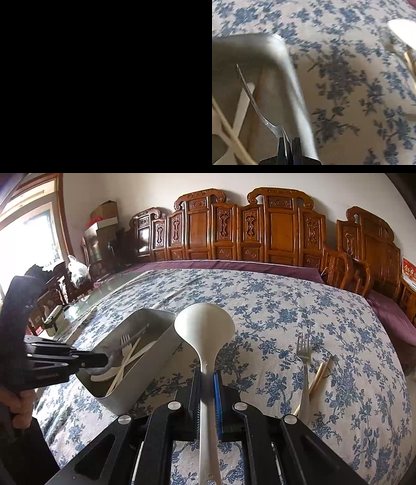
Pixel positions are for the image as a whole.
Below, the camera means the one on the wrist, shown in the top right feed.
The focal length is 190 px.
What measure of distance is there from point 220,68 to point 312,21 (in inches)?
8.17

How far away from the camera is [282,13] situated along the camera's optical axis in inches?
14.56

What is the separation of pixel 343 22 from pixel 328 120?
0.785ft

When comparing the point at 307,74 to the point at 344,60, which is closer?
the point at 307,74

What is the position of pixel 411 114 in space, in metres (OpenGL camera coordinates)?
(0.156, -0.048, -0.273)

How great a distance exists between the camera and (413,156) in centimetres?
22.6

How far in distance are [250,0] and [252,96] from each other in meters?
0.26

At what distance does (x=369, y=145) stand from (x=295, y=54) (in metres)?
0.17

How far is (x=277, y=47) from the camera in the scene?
0.777ft

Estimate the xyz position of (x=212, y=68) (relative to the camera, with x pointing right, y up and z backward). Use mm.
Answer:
(-138, 21, -235)

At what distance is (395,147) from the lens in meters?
0.23

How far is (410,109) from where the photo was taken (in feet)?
0.92

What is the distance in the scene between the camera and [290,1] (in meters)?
0.41

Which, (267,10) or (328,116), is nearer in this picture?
(328,116)

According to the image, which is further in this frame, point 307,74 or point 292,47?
point 292,47

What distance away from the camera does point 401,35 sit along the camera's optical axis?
15.5cm

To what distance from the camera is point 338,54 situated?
32.0 cm
